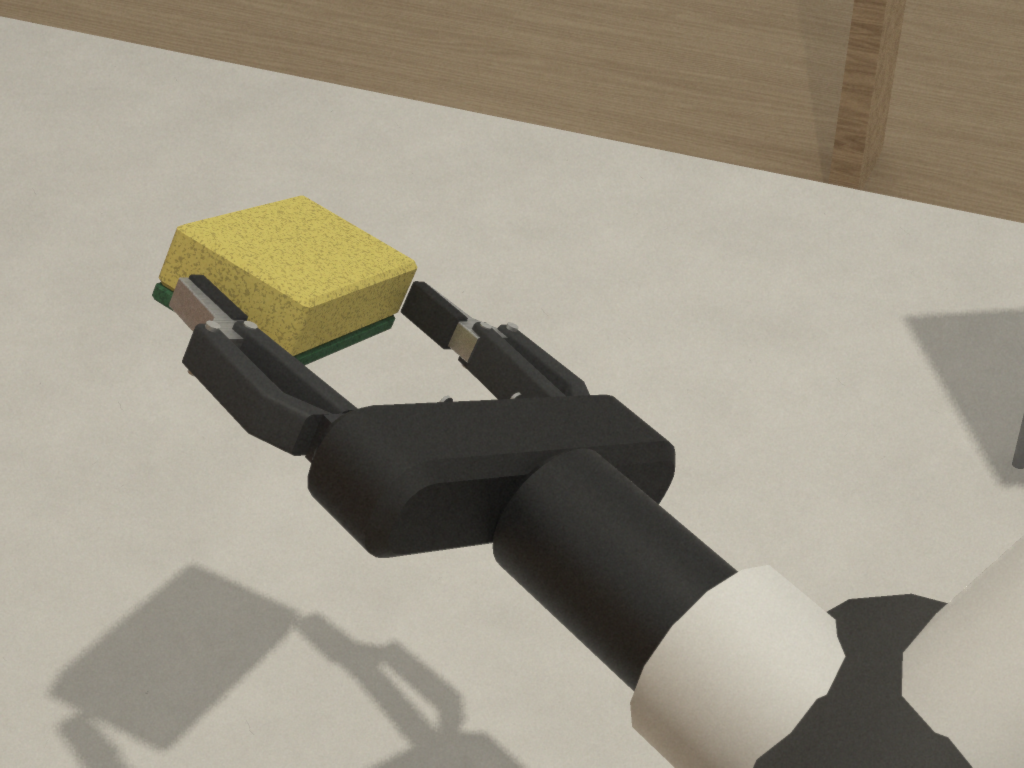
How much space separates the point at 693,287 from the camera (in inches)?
42.11

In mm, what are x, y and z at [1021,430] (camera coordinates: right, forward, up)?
(270, 917, -25)

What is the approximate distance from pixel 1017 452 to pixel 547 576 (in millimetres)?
488

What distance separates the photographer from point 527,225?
112.7 cm

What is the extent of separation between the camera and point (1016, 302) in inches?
41.80

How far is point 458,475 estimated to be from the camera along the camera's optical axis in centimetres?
50.2

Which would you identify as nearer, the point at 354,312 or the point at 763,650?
the point at 763,650

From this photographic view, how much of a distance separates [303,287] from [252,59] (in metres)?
2.69

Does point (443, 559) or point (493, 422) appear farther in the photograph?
point (443, 559)

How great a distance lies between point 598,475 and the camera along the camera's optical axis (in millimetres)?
521

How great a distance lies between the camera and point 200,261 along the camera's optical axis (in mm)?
578

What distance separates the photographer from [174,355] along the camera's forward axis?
3.288 ft

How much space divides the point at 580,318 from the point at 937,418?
0.22 m

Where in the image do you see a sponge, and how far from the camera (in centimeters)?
(294, 274), 58.2 centimeters

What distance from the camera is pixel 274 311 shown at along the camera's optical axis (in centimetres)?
57.2

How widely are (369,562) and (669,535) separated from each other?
0.38 metres

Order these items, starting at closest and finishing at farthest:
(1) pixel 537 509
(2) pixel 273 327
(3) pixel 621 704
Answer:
1. (1) pixel 537 509
2. (2) pixel 273 327
3. (3) pixel 621 704

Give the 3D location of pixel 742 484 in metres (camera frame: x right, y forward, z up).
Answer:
(0.122, 0.915, -0.053)
